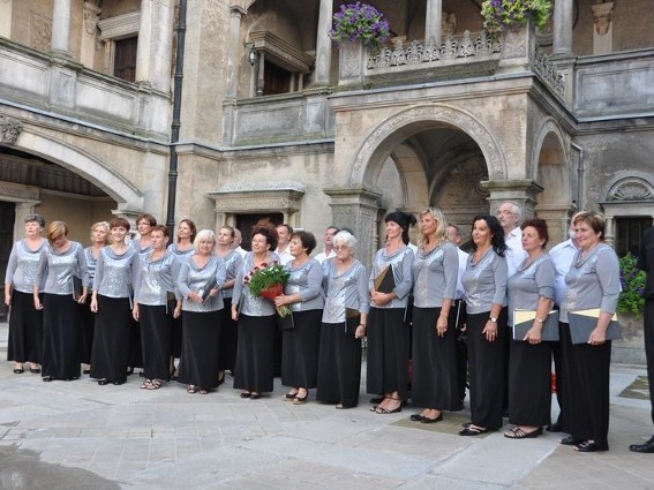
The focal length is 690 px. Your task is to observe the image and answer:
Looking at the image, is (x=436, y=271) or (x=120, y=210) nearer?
(x=436, y=271)

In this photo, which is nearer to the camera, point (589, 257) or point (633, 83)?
point (589, 257)

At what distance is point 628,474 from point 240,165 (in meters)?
12.2

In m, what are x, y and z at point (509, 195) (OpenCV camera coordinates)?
(2.75, -0.75, 10.39)

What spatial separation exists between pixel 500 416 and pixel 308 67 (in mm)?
14257

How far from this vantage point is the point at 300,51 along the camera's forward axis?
59.8 feet

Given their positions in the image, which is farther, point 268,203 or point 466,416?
point 268,203

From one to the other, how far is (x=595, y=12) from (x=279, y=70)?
788 cm

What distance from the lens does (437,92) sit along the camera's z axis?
11020 mm

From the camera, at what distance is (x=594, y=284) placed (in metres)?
5.33

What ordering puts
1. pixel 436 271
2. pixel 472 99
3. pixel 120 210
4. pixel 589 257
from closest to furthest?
1. pixel 589 257
2. pixel 436 271
3. pixel 472 99
4. pixel 120 210

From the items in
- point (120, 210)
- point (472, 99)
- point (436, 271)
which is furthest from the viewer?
point (120, 210)

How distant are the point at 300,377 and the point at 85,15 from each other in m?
13.8

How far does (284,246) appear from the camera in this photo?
8.52 meters

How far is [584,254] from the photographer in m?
5.47

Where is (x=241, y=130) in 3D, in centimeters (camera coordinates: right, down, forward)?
(-194, -260, 1582)

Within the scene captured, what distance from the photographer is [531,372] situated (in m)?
5.70

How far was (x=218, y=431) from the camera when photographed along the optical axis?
5.66m

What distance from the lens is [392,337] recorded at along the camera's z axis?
677 centimetres

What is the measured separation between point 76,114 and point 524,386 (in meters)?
11.1

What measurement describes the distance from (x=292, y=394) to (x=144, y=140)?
9.38 meters

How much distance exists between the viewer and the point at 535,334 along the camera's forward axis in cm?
554

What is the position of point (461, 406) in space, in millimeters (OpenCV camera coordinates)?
(1244, 1488, 6350)
